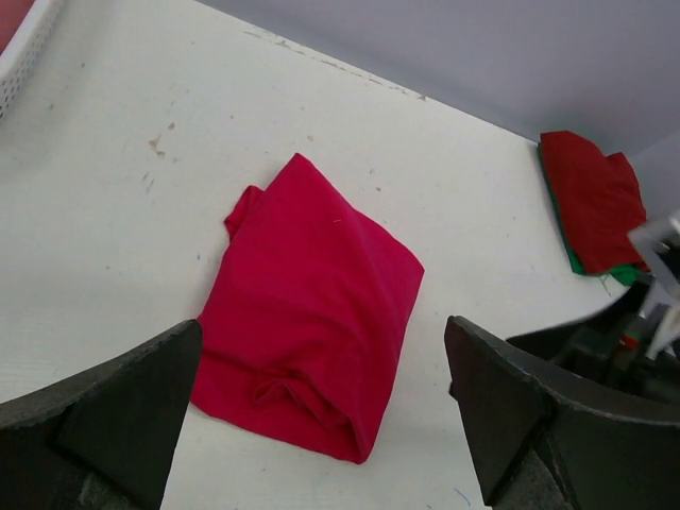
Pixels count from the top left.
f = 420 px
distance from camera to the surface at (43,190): 0.360 m
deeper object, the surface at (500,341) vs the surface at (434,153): the surface at (434,153)
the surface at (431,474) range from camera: 0.424 m
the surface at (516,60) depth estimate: 0.637 m
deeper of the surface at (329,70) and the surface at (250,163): the surface at (329,70)
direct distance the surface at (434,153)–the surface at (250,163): 0.287 m
